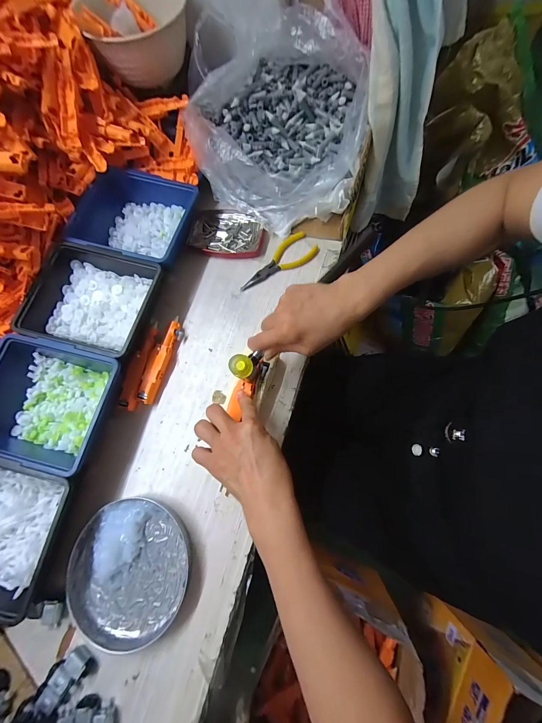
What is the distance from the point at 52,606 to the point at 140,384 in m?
0.27

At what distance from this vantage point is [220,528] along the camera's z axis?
334 millimetres

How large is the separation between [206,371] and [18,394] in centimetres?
25.8

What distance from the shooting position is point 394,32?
317 millimetres

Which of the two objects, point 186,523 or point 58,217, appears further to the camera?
point 58,217

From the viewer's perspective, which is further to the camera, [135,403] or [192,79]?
[192,79]

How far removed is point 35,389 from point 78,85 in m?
0.43

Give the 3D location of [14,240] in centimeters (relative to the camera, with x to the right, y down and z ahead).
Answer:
(-35.2, -16.6, 39.0)

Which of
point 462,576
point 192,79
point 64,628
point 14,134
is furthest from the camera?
point 192,79

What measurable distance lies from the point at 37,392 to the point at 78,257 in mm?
204

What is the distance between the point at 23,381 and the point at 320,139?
0.57 meters

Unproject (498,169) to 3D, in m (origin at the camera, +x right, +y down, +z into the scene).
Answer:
(0.567, -0.479, 0.711)

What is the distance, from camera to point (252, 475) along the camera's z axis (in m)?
0.26

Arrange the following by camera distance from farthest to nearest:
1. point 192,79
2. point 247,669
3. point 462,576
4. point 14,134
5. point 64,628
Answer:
point 247,669 → point 192,79 → point 14,134 → point 64,628 → point 462,576

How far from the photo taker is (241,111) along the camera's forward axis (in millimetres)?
466

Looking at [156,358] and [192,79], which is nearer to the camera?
[156,358]

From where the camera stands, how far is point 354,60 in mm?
388

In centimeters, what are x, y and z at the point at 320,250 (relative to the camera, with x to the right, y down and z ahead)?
(7.4, -16.8, 43.2)

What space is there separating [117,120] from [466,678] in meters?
1.13

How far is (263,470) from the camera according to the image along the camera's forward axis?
25.8 centimetres

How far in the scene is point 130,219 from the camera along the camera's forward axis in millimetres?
480

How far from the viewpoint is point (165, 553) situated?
1.101ft

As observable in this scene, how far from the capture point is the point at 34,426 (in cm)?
38.7
